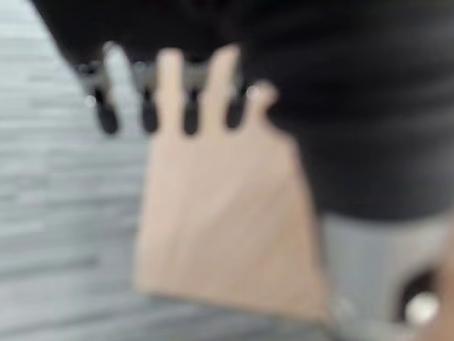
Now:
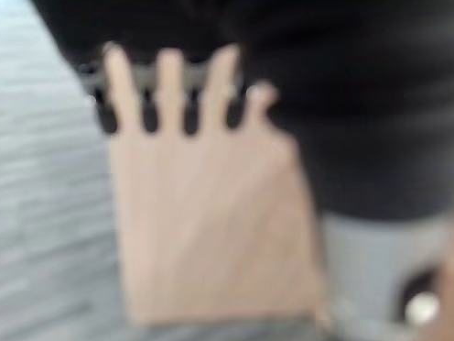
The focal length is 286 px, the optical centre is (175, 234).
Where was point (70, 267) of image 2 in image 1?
[85, 220]
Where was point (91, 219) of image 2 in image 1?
[116, 179]
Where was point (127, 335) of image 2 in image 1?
[129, 298]
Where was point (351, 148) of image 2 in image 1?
on the gripper
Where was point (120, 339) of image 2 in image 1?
[120, 301]
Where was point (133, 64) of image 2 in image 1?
on the gripper
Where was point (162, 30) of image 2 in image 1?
on the gripper
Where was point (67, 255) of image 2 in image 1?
[85, 208]
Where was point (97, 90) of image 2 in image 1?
on the gripper
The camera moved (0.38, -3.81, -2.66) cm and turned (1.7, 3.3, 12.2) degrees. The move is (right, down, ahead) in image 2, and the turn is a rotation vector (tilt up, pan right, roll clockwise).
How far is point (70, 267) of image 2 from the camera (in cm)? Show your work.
In image 1: (85, 220)
Lens distortion: small
Without the rotation = (85, 220) rotated by (-1.7, -3.3, -12.2) degrees = (67, 250)
Parallax in y = 250 - 267 = -17 px
Pixels from centre = 250 - 234 = 16 px
Depth = (focal length * move down - pixels from centre * move ahead) / parallax = (286 * (-3.81) - 16 * (-2.66)) / (-17) = (-1089.66 - (-42.56)) / (-17) = -1047.1 / (-17) = 61.6 cm
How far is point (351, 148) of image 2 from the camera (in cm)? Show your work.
In image 1: it moves with the camera, so can't triangulate
Depth by eye ≈ 7.3 cm
